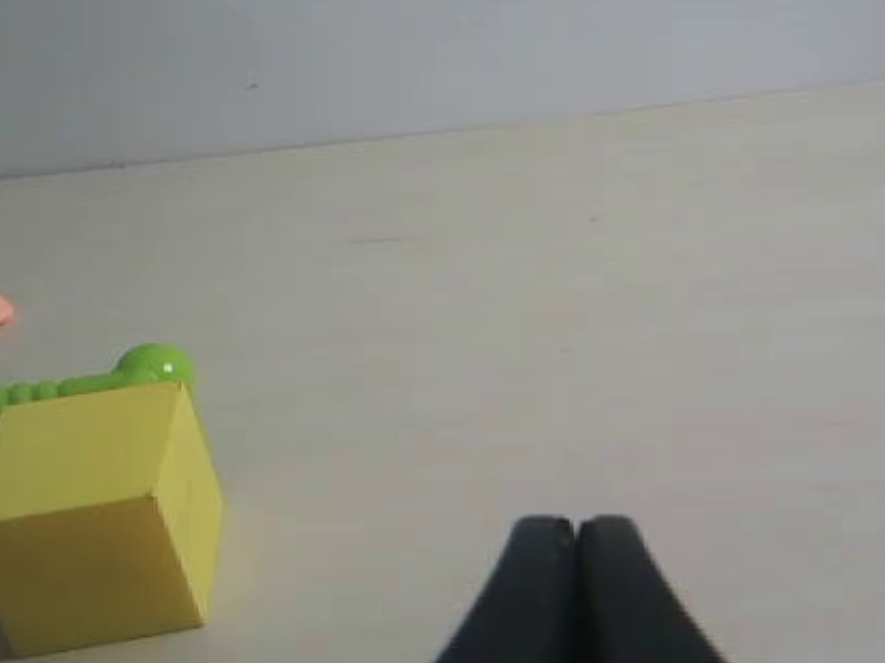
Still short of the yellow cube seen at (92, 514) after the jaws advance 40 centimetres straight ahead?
No.
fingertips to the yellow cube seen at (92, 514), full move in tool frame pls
143 millimetres left, 100 millimetres down, 180 millimetres forward.
